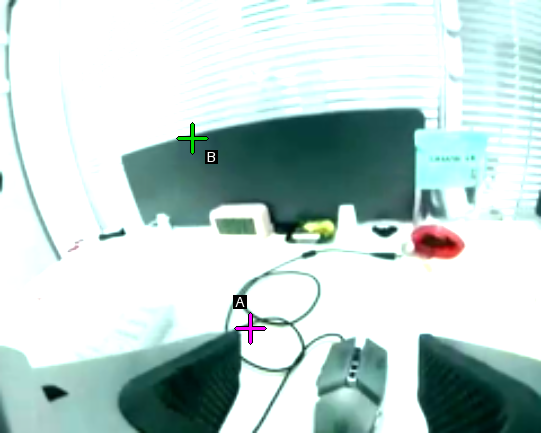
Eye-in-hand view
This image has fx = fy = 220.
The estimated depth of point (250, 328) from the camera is 30 centimetres.
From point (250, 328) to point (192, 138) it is 45 centimetres.
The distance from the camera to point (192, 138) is 53 centimetres.
